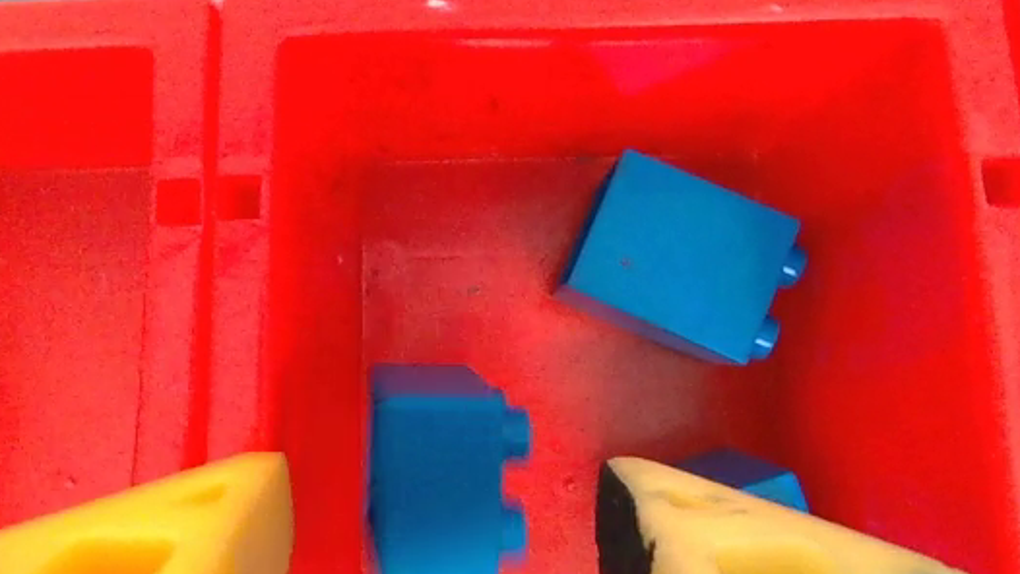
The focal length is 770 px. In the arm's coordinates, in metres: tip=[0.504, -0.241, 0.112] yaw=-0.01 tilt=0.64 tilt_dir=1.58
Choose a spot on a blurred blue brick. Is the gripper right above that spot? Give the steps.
Blurred blue brick: pixel (437, 510)
Where the gripper would land: (442, 463)
Error right in the picture ~ -0.001 m
Error up in the picture ~ -0.008 m
Picture right, in the arm's axes = (cos(yaw), sin(yaw)) = (cos(-0.01), sin(-0.01)) = (1.000, -0.010)
Picture up, in the arm's axes = (-sin(yaw), cos(yaw)) = (0.010, 1.000)
Move = error right * picture right + error up * picture up = -0.001 * (1.000, -0.010) + (-0.008) * (0.010, 1.000) = (-0.001, -0.008) m
Goal = tip + move = (0.504, -0.241) + (-0.001, -0.008) = (0.503, -0.249) m
Distance to move = sqrt((-0.001)**2 + (-0.008)**2) = 0.008 m
Lined up (within 0.02 m)? 0.008 < 0.02, so yes
